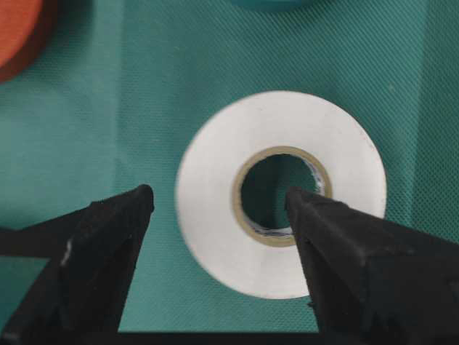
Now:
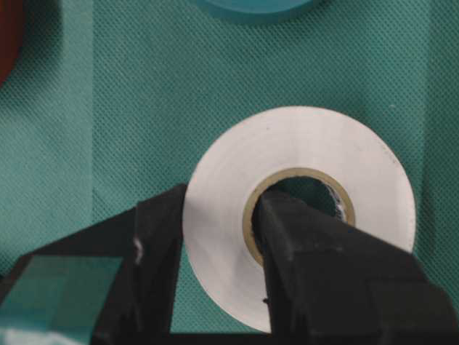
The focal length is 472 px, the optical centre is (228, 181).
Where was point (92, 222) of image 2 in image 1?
[114, 188]
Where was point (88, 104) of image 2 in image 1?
[115, 79]
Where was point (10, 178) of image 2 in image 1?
[40, 145]
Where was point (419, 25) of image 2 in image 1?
[417, 17]
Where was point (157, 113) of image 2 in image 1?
[178, 89]
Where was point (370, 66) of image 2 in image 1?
[372, 52]
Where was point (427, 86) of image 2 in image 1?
[424, 72]
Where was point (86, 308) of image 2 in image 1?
on the gripper
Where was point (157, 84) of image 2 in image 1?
[179, 62]
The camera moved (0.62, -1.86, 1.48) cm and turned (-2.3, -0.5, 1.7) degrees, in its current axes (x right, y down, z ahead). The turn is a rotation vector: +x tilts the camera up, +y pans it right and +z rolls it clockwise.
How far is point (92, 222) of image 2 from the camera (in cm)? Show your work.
Match in image 1: (114, 188)
Lens distortion: small
With the camera's turn undone = (114, 188) rotated by (2.3, 0.5, -1.7) degrees = (118, 172)
Parallax in y = 172 − 222 = -50 px
Pixels from centre = 172 − 181 = -9 px
Depth = (focal length × move down − pixels from centre × move ahead) / parallax = (472 × (-1.86) − (-9) × 1.48) / (-50) = (-877.92 − (-13.32)) / (-50) = -864.6 / (-50) = 17.3 cm
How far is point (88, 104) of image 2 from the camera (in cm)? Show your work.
Match in image 1: (115, 79)
Lens distortion: small
With the camera's turn undone = (115, 79) rotated by (2.3, 0.5, -1.7) degrees = (115, 63)
Parallax in y = 63 − 104 = -41 px
Pixels from centre = 63 − 181 = -118 px
Depth = (focal length × move down − pixels from centre × move ahead) / parallax = (472 × (-1.86) − (-118) × 1.48) / (-41) = (-877.92 − (-174.64)) / (-41) = -703.28 / (-41) = 17.2 cm
